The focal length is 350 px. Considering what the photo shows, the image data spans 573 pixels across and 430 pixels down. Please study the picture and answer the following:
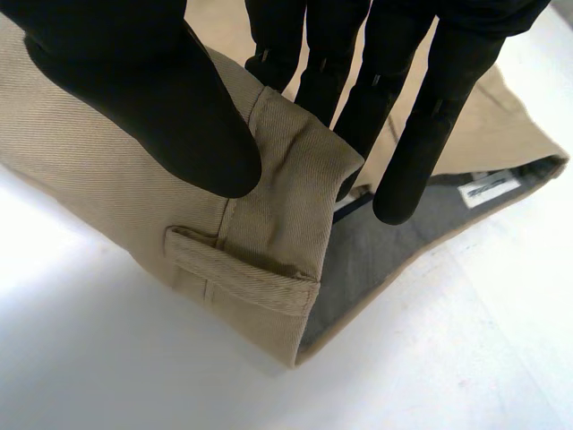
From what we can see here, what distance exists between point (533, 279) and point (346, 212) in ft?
0.47

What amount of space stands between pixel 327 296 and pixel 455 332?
0.09 m

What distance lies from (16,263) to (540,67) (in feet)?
1.57

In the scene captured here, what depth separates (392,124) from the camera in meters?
0.25

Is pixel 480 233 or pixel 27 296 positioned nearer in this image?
pixel 27 296

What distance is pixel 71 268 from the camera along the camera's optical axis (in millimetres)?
172

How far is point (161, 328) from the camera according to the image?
0.17m

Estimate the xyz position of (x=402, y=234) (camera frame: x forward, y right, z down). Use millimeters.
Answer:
(225, 76, 14)

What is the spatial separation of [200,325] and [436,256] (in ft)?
0.50

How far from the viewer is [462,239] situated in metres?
0.23

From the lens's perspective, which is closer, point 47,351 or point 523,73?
point 47,351

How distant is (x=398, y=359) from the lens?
0.656 feet

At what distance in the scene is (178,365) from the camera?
0.560ft

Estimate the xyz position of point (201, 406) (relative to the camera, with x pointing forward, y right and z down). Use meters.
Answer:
(0.168, -0.039, 0.093)

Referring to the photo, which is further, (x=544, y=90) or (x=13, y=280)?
(x=544, y=90)

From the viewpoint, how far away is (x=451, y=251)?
0.23 metres

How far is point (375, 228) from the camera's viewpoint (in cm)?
22.1
